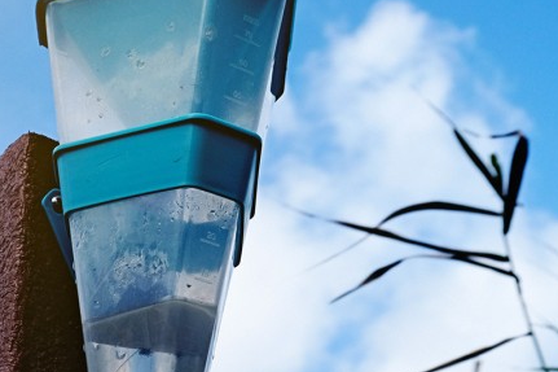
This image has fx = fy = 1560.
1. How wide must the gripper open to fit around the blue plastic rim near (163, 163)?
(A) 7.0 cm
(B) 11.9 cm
A
